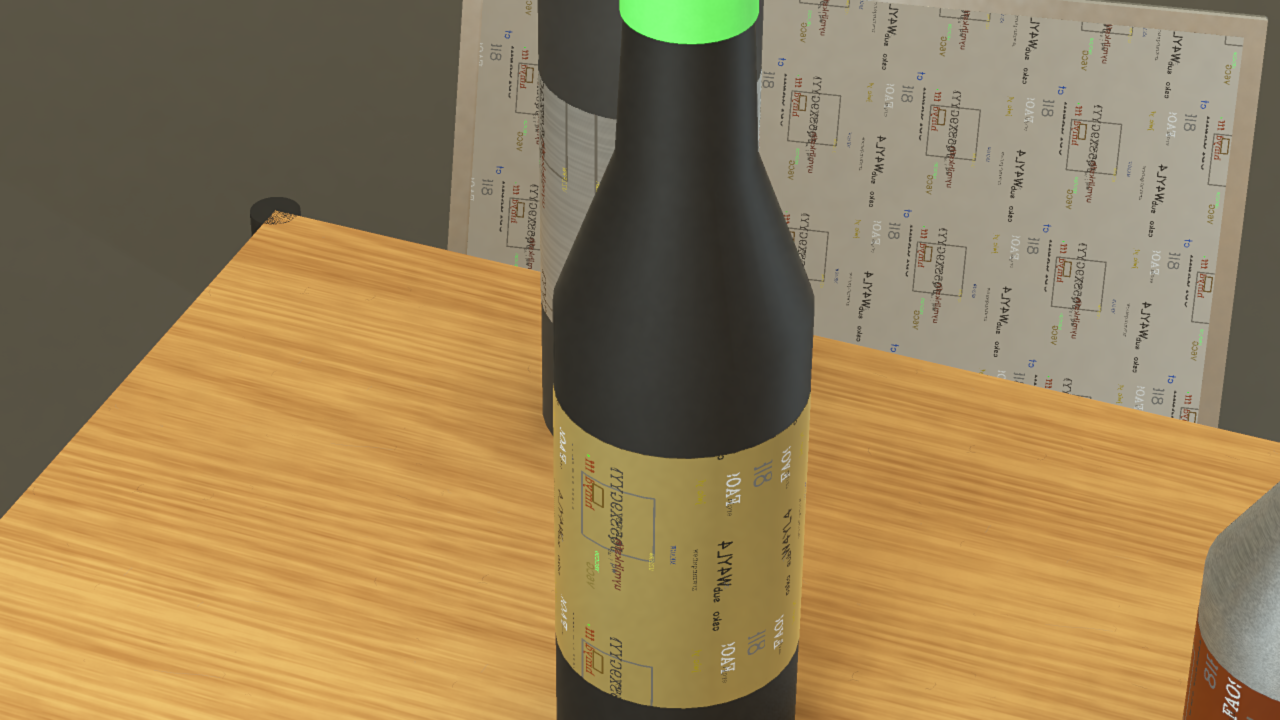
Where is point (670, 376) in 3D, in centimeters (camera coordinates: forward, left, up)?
(72.2, -0.7, -0.4)

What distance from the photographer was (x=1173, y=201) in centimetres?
138.8

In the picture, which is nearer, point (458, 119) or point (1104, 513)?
point (1104, 513)

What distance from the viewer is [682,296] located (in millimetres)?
717

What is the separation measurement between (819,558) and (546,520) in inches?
3.00

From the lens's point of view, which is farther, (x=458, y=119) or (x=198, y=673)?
(x=458, y=119)

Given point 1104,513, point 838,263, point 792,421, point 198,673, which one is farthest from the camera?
point 838,263

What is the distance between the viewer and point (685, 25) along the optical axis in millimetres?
687

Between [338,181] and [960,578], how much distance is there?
80.6 centimetres

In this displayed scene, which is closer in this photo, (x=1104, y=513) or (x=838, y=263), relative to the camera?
(x=1104, y=513)

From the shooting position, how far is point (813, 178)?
141.1 centimetres

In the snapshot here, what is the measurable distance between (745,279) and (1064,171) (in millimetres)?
694

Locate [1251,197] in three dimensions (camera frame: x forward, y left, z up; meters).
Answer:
(1.633, -0.306, 0.081)

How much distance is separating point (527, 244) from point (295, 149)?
262 millimetres

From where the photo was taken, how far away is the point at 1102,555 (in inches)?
35.07

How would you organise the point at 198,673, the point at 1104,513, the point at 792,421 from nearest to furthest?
the point at 792,421
the point at 198,673
the point at 1104,513

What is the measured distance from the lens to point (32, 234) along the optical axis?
159.7cm

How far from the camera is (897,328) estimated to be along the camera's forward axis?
4.661ft

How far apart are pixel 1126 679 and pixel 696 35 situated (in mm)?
249

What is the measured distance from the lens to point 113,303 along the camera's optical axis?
5.086ft

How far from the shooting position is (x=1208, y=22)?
1.368 m

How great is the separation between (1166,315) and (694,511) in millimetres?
691

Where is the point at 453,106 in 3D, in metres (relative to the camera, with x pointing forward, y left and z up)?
(1.698, 0.097, 0.132)
